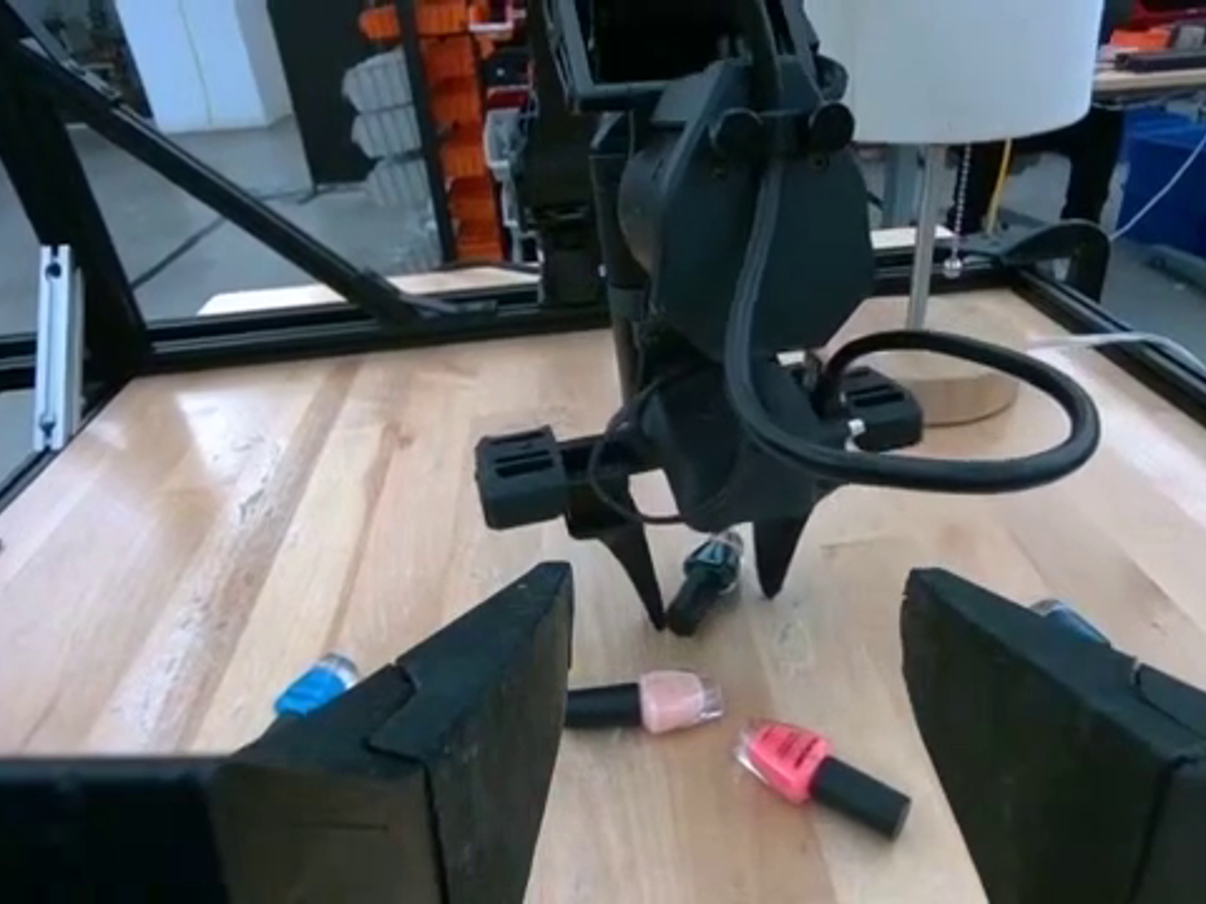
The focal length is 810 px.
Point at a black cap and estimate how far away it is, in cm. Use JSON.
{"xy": [845, 789], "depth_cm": 27.4}
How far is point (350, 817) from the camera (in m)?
0.046
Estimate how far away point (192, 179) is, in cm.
56.8
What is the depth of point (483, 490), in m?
0.298
